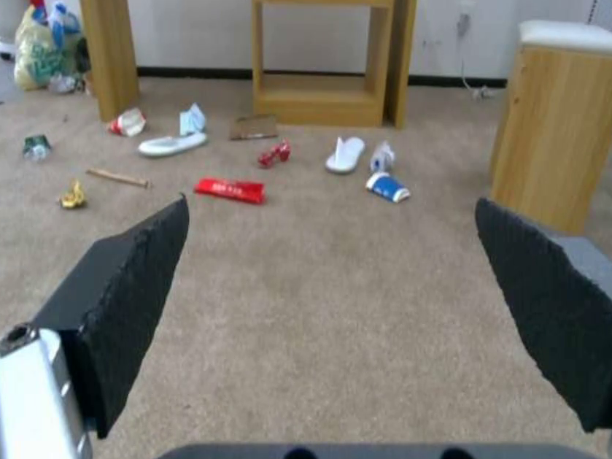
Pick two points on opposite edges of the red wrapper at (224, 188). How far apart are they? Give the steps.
Actual size ≈ 22.4 cm
Edge pixels: (196, 185), (264, 194)
Apparent size = √((264 − 196)² + (194 − 185)²) = 69 px
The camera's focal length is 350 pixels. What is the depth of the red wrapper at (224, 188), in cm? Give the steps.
Depth = focal length × actual size / apparent size = 350 × 22.4 / 69 = 113.6 cm
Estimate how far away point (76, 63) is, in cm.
192.6
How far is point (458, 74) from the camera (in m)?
2.16
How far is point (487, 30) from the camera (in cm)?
206.8
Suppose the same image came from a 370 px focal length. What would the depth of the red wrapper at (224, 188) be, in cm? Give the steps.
Depth = focal length × actual size / apparent size = 370 × 22.4 / 69 = 120.1 cm
